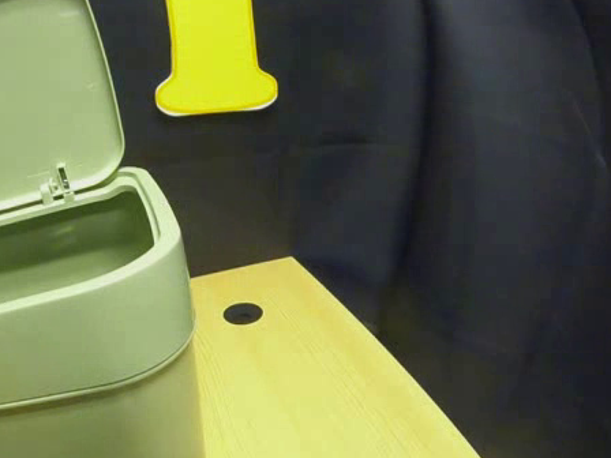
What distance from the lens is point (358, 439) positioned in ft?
1.23

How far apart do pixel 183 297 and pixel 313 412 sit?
12.08 inches

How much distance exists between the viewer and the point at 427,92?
651 mm

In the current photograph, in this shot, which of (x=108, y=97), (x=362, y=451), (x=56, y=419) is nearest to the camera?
(x=56, y=419)

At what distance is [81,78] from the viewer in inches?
10.36

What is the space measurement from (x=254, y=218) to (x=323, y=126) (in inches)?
7.51

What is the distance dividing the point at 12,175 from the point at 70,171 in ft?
0.14

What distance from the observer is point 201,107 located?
0.53 metres

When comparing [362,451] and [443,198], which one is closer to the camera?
[362,451]

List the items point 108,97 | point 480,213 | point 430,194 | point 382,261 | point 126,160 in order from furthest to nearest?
point 382,261 > point 430,194 > point 480,213 > point 126,160 > point 108,97

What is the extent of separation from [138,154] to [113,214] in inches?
9.81

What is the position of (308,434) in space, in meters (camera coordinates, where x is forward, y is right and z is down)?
(0.380, 0.016, 0.216)

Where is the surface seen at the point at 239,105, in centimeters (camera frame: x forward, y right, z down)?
(55.0, -7.1, -18.3)

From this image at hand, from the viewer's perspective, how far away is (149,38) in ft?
1.50

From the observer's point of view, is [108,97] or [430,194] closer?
[108,97]

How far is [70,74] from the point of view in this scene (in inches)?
10.18

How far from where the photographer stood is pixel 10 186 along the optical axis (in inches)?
10.42

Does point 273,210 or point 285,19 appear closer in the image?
point 285,19

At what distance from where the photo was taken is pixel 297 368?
0.47 m

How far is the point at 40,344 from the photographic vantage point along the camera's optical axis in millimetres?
122

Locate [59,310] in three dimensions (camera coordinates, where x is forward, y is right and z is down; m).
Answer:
(0.123, -0.080, 0.029)

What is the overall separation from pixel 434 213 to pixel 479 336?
22.7 centimetres

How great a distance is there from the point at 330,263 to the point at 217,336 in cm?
28.3
